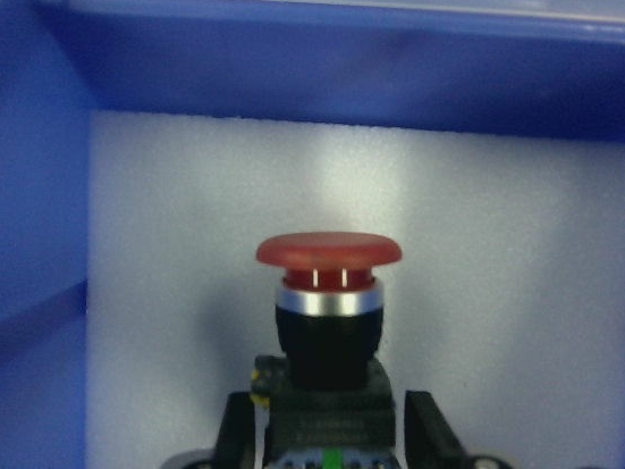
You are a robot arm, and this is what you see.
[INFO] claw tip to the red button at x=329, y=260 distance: 6.0 cm
